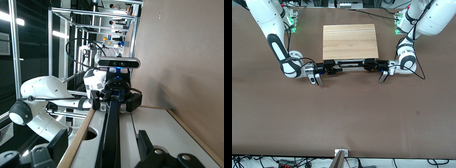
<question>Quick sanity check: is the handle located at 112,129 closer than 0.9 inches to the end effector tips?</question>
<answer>yep</answer>
